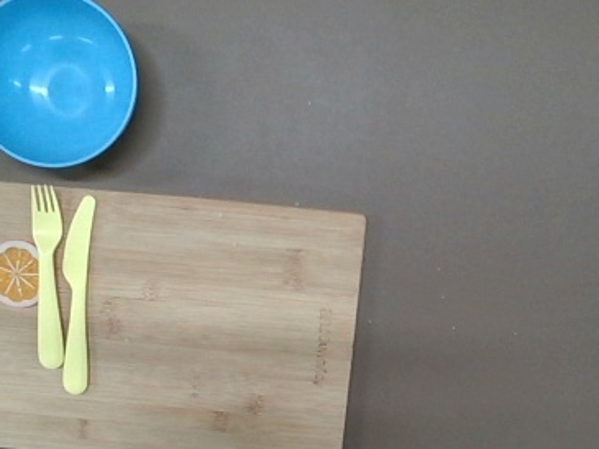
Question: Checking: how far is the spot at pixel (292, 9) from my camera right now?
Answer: 55.2 centimeters

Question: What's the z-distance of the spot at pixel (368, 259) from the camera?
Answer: 55.8 centimeters

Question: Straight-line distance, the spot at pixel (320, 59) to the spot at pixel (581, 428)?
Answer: 40.2 centimeters

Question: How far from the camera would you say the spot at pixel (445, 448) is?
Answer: 56.3 centimeters

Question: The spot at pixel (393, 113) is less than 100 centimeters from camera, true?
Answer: Yes

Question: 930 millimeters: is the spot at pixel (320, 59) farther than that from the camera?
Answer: No

